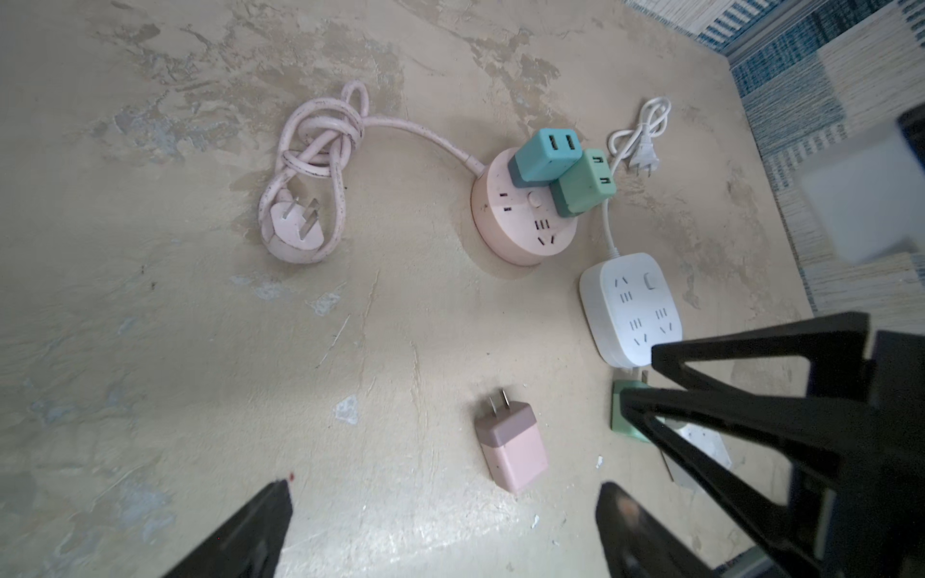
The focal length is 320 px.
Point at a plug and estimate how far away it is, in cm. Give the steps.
Location: (508, 430)
Endpoints: (483, 451), (538, 430)
Apparent span = √((538 - 483)² + (451 - 430)²) = 59 px
Physical span ≈ 4.4 cm
Depth = focal length × physical span / apparent span = 320 × 4.4 / 59 = 23.9 cm
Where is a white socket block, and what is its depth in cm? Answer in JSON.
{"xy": [631, 311], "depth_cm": 30.8}
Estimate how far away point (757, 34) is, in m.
0.620
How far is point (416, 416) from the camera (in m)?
0.236
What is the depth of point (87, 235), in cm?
18.7
